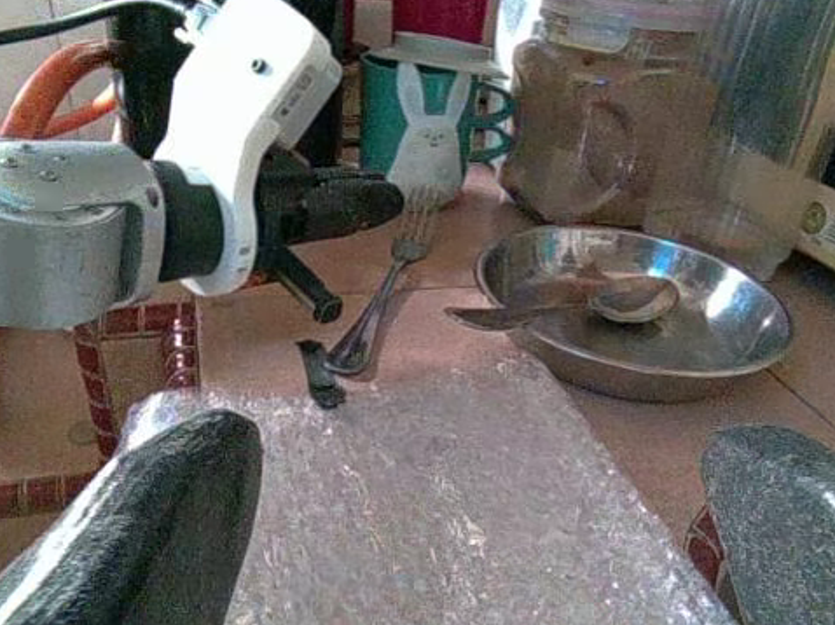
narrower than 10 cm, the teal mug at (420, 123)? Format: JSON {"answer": true}
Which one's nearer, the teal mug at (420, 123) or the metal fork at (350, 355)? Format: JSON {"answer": "metal fork"}
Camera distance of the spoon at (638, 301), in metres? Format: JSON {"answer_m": 0.393}
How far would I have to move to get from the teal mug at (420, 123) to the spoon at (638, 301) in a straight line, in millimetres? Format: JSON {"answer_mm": 195}
